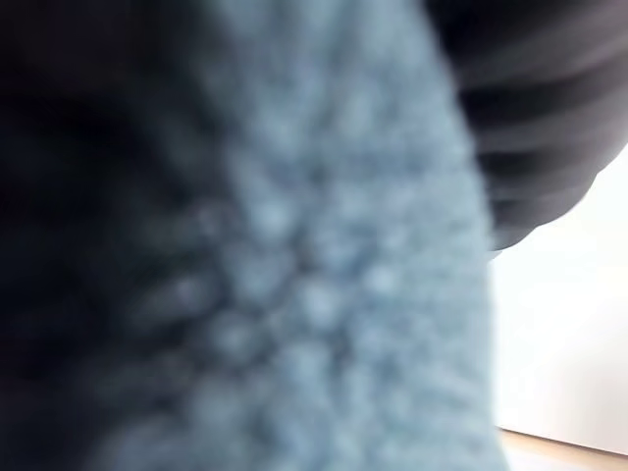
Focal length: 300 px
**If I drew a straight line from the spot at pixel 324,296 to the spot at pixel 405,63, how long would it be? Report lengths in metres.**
I get 0.037 metres.

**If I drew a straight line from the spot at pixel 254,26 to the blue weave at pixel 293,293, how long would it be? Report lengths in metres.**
I get 0.038 metres.

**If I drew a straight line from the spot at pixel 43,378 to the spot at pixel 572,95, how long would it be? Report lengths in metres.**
I get 0.088 metres.

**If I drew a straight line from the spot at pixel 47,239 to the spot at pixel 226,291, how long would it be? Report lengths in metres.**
I get 0.019 metres.

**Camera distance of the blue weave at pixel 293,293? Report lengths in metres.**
Approximately 0.051 metres.

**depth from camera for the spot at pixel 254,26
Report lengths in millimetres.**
Roughly 37 millimetres from the viewpoint.

